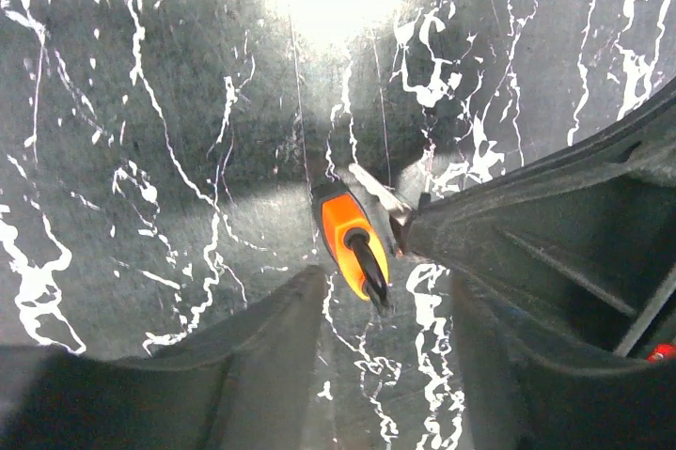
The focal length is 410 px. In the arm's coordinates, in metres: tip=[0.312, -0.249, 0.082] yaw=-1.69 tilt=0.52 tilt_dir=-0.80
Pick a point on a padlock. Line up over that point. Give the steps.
Padlock: at (349, 232)
Going straight down, the gripper lands at: (375, 260)
Gap right in the picture ~ -0.007 m
Gap up in the picture ~ 0.006 m
Picture right, in the arm's axes = (cos(yaw), sin(yaw)) = (cos(-1.69), sin(-1.69)) = (-0.119, -0.993)
Picture up, in the arm's axes = (-sin(yaw), cos(yaw)) = (0.993, -0.119)
Move = gap right * picture right + gap up * picture up = -0.007 * (-0.119, -0.993) + 0.006 * (0.993, -0.119) = (0.007, 0.006) m
New position = tip + move = (0.312, -0.249) + (0.007, 0.006) = (0.319, -0.243) m
Length of the move = sqrt(0.007**2 + 0.006**2) = 0.009 m
Lined up already (within 0.02 m)? 0.009 < 0.02, so yes
